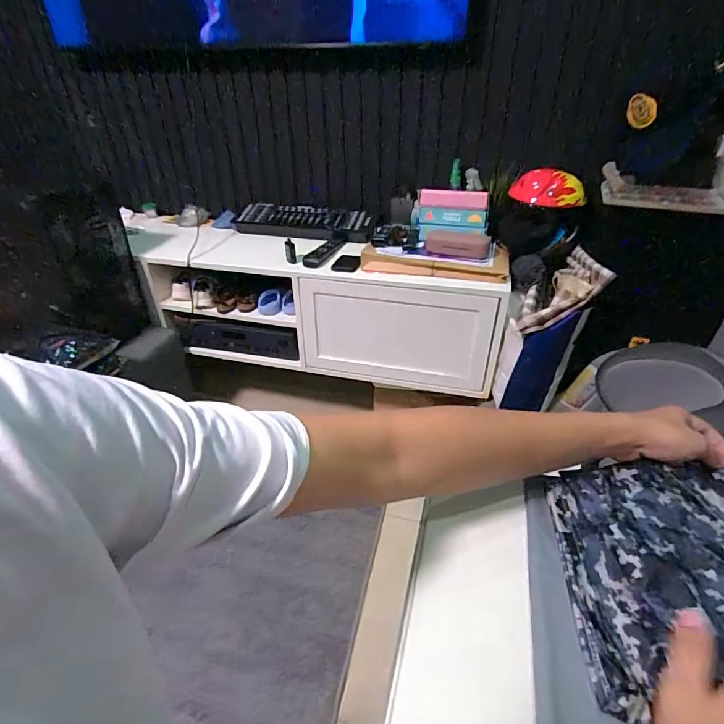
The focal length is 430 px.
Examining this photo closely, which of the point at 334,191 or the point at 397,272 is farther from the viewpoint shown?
the point at 334,191

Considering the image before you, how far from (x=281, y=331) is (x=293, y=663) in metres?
0.860

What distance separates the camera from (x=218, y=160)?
1469 millimetres

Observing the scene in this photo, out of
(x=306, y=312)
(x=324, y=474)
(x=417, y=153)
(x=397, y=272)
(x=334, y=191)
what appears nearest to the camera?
(x=324, y=474)

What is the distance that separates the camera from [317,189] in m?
1.536

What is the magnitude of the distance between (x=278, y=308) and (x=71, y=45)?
3.106ft

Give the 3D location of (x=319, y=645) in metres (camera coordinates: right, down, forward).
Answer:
(-0.097, 0.651, 0.978)

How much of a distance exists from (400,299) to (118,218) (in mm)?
902

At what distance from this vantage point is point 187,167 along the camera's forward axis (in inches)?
59.88

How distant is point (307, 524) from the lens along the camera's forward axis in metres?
1.222

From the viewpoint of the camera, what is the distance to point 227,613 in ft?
3.411

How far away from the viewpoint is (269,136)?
1357 millimetres

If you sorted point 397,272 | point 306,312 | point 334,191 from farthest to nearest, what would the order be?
point 334,191
point 306,312
point 397,272

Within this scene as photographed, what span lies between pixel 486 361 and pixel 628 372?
342mm

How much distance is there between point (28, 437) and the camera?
0.623 feet

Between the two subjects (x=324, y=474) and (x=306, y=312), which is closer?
(x=324, y=474)

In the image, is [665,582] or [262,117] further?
[262,117]

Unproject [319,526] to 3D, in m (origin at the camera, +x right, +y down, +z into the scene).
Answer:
(-0.121, 0.470, 1.221)

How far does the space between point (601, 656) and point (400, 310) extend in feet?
3.039

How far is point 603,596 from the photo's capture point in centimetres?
35.6

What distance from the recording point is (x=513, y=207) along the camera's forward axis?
44.53 inches

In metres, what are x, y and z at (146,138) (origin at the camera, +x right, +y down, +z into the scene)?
(-0.738, -0.766, 1.459)

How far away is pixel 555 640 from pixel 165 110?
164.7 cm
